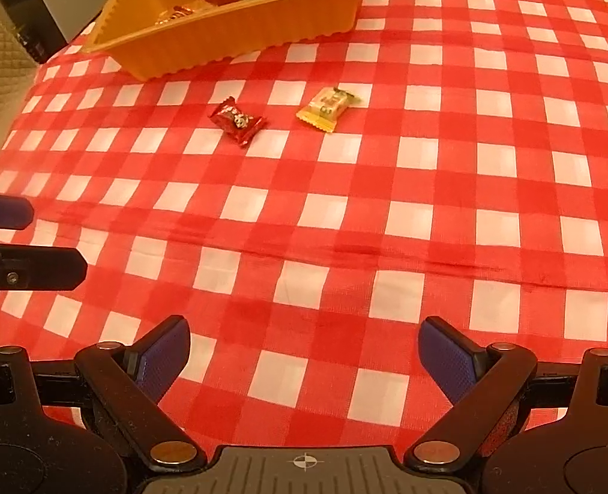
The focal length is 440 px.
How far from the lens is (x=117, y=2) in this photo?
40.5cm

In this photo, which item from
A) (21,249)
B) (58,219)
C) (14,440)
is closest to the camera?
(14,440)

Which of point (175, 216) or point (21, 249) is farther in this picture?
point (175, 216)

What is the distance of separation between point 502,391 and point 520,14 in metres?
0.42

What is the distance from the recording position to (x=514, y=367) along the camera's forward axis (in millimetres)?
85

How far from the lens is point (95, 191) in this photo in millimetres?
344

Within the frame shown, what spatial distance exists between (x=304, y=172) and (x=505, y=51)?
8.29 inches

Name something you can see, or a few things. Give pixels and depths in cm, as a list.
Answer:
- orange plastic tray [245, 34]: 37.0 cm
- yellow wrapped snack [328, 107]: 32.1 cm
- red wrapped candy [238, 121]: 32.8 cm

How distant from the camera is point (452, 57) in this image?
1.116 feet

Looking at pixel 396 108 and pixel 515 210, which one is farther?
pixel 396 108

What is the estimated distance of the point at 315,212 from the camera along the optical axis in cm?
28.9

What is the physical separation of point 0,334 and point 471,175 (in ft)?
1.19

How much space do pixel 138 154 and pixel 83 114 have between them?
0.12 meters

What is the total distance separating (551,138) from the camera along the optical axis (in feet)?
0.93

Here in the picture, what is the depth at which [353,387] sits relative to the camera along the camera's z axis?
0.23 metres

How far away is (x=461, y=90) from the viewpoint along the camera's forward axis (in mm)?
321

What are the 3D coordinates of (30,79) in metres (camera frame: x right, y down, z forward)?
(-0.878, -0.520, 1.174)

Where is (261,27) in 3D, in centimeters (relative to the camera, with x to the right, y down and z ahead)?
(-3.8, -19.3, 36.3)
